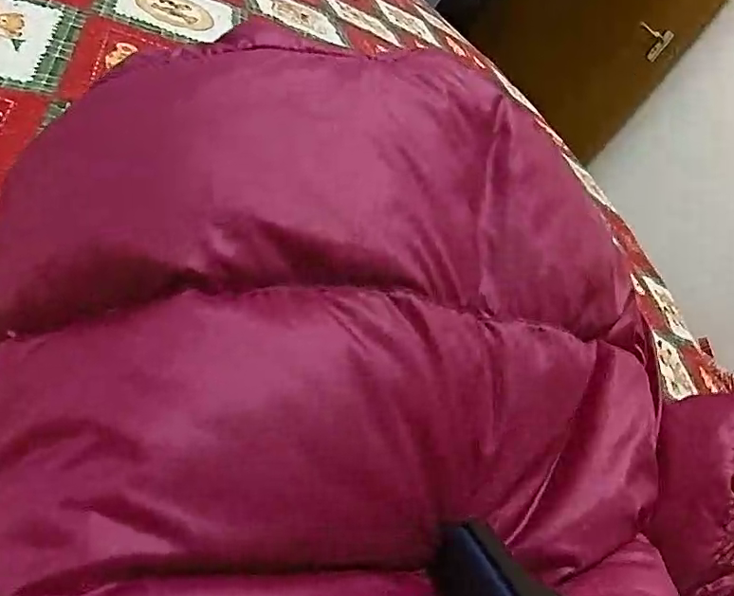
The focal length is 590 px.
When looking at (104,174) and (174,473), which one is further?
(104,174)

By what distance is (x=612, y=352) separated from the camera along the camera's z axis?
0.13 metres

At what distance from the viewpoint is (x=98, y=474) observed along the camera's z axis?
0.231 ft

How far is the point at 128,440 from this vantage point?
7.2cm

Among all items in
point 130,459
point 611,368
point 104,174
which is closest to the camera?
point 130,459

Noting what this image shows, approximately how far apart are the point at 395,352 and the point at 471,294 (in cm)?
2.2

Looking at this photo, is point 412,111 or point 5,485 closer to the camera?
point 5,485

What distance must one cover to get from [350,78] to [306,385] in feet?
0.20

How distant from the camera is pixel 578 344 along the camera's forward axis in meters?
0.12

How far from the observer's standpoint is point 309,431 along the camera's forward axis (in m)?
0.08

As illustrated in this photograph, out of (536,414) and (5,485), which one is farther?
(536,414)

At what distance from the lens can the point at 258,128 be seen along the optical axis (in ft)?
0.31

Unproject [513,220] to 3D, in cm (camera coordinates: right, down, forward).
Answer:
(2.9, -1.5, 11.2)

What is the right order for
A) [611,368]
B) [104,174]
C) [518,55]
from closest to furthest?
[104,174] → [611,368] → [518,55]

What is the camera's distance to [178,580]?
0.07m

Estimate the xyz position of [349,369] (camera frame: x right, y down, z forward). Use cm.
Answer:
(-0.2, 1.0, 8.4)

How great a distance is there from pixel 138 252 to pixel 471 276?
0.06 m

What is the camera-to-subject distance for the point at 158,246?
0.277 feet

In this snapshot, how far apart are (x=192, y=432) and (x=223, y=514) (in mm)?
12

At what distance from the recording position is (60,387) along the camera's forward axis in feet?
0.26

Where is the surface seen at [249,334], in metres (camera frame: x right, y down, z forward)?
(-0.016, 0.005, 0.081)

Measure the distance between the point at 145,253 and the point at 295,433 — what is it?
0.04 metres

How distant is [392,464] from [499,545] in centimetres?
2.7
